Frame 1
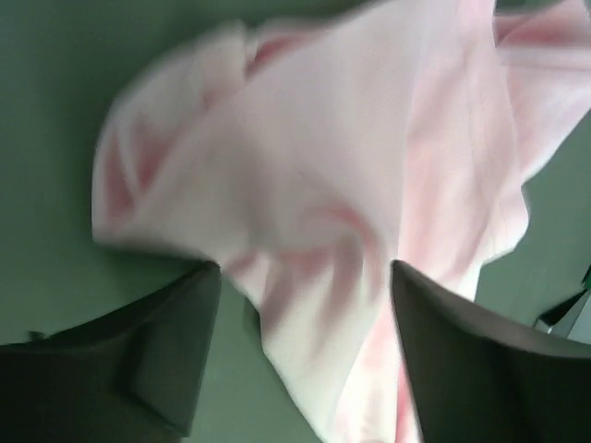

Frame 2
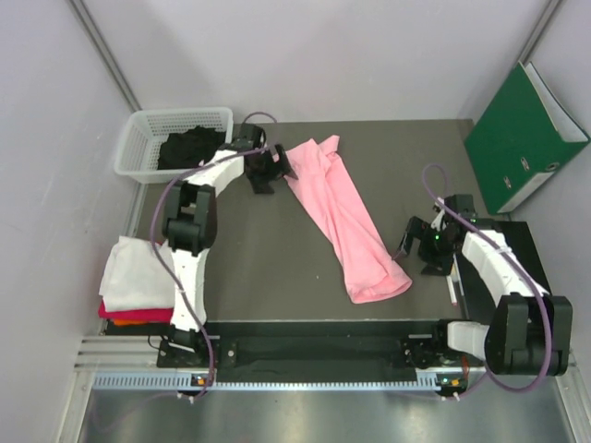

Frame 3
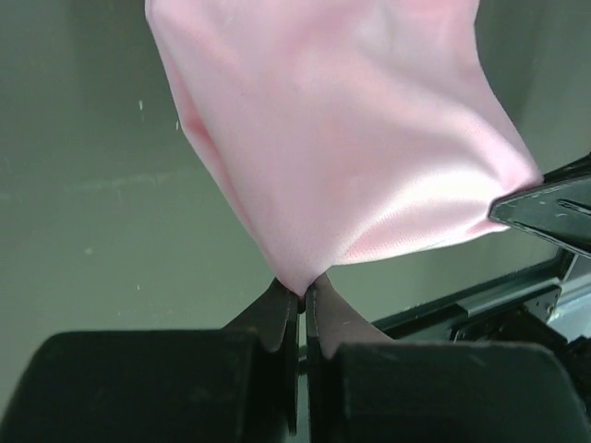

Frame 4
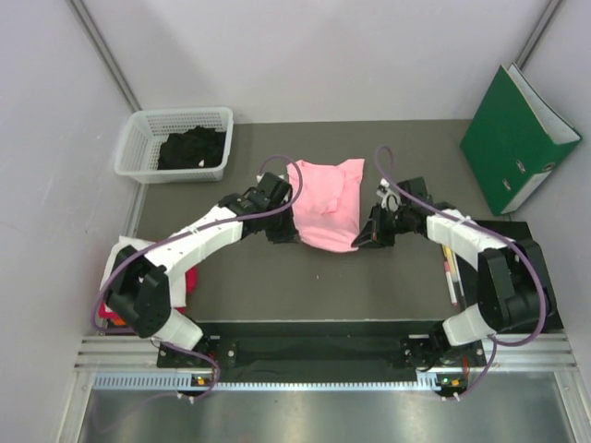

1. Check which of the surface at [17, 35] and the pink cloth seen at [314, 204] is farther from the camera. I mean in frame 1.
the pink cloth seen at [314, 204]
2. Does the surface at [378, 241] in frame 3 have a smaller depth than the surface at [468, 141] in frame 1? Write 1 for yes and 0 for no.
1
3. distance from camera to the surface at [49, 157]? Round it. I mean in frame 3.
roughly 0.18 metres
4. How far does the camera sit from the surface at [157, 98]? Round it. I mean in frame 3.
roughly 0.19 metres
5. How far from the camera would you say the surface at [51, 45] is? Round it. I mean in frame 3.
roughly 0.17 metres
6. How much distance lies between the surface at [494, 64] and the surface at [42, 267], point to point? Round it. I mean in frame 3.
roughly 0.35 metres
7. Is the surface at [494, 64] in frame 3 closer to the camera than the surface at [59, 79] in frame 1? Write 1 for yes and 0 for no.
0
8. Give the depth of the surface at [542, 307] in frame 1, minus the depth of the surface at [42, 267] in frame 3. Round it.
0.28 metres
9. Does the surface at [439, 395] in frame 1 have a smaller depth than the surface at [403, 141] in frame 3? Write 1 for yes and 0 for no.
1
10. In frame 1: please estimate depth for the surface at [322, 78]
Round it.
roughly 0.12 metres
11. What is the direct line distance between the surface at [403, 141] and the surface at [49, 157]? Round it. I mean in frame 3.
roughly 0.18 metres
